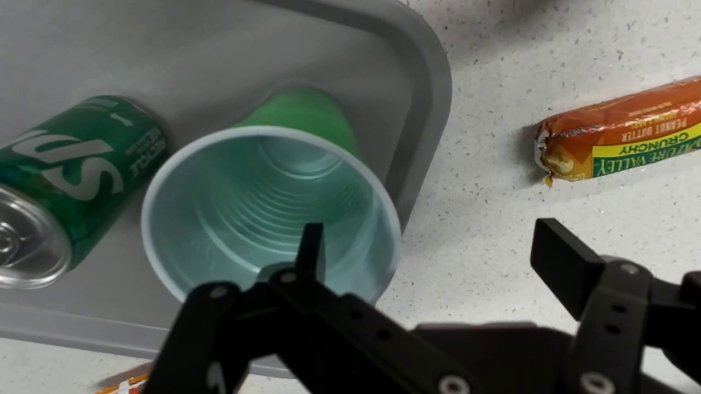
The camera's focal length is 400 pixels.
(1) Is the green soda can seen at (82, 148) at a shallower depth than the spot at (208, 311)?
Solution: Nope.
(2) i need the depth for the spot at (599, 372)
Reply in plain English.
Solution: Seen from the camera, the spot at (599, 372) lies at a depth of 7.1 centimetres.
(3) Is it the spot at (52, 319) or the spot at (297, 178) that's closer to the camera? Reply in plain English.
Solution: Checking the spot at (52, 319) against the spot at (297, 178), the one with less depth is the spot at (297, 178).
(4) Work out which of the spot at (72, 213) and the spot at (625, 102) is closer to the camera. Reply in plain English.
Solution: Comparing the spot at (72, 213) with the spot at (625, 102), the nearer to the camera is the spot at (72, 213).
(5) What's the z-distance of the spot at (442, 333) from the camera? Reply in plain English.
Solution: The depth of the spot at (442, 333) is 9.2 centimetres.
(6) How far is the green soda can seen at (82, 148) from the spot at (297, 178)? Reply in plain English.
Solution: Measured in 3D, the distance from the green soda can seen at (82, 148) to the spot at (297, 178) is 11.4 centimetres.
